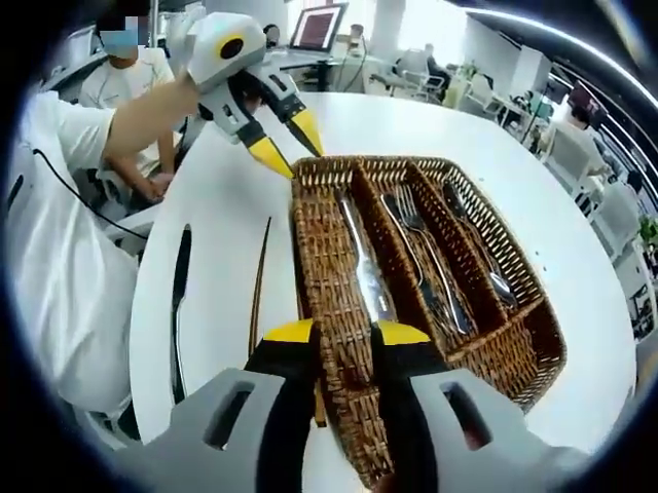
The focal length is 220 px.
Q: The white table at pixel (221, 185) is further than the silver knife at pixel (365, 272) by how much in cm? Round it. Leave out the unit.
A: 7
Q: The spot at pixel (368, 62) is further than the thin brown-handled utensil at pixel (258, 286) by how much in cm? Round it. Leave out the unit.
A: 187
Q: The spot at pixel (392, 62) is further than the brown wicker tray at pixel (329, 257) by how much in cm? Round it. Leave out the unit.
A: 220
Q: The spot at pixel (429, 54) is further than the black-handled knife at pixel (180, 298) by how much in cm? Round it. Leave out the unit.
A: 191
